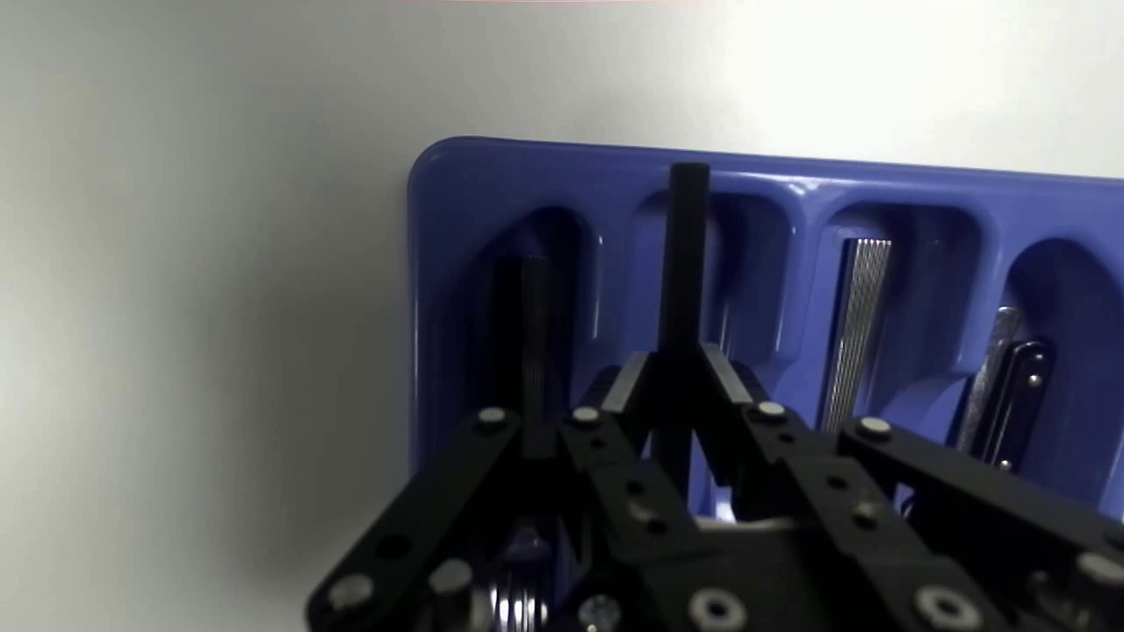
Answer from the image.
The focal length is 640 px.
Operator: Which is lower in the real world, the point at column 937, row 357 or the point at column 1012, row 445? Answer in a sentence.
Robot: It's the point at column 1012, row 445.
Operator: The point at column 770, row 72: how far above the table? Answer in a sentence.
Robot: It's 0.00 meters up.
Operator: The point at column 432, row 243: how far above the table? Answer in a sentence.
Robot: Its height is 0.05 meters.
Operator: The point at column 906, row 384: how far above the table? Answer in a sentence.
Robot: Its height is 0.03 meters.
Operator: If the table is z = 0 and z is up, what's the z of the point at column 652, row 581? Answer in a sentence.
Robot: Its height is 0.21 meters.
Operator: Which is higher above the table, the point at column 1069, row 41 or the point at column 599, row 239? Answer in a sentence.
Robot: It's the point at column 599, row 239.
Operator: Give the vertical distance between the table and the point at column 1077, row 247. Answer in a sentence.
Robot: Its height is 0.05 meters.
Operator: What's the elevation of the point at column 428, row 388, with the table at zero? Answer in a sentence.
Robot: It's 0.05 meters up.
